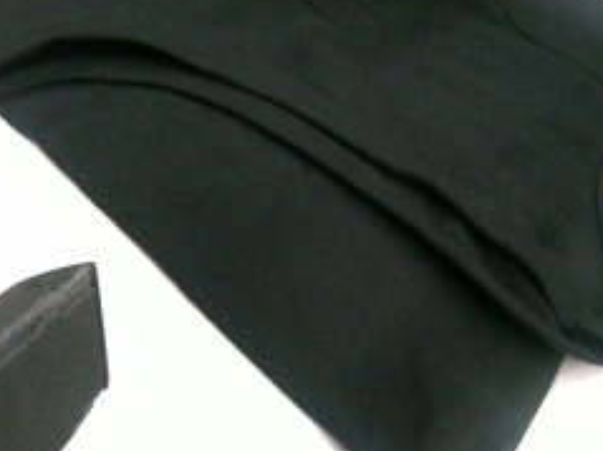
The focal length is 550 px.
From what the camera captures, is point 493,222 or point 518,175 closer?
point 493,222

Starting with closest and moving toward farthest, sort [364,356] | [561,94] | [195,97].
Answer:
[364,356] → [195,97] → [561,94]

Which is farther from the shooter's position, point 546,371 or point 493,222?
point 493,222

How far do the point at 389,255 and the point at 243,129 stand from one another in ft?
0.242

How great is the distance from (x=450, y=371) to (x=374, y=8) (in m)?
0.197

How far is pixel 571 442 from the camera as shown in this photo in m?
0.163

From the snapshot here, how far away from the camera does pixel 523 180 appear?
228 mm

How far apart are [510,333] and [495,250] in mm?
31

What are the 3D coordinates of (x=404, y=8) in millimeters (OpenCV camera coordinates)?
(55, -114, 291)

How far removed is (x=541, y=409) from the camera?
0.553ft

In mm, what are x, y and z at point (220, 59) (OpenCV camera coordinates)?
(-33, -69, 232)

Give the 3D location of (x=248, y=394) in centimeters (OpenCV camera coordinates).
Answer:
(-1.5, 4.7, 15.2)

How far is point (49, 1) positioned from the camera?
23.6cm

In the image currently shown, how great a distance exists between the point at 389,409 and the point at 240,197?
86 millimetres

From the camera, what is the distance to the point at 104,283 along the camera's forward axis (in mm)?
164

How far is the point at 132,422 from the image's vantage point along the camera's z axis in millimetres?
141

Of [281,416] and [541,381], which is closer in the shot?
[281,416]

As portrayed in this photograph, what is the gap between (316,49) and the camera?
252 mm

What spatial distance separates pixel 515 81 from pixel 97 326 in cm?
24.9

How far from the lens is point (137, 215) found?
7.04 inches

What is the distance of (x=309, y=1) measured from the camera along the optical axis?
10.93 inches

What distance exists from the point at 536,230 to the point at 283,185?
0.099m

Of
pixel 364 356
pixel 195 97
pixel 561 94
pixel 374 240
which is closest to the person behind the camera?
pixel 364 356
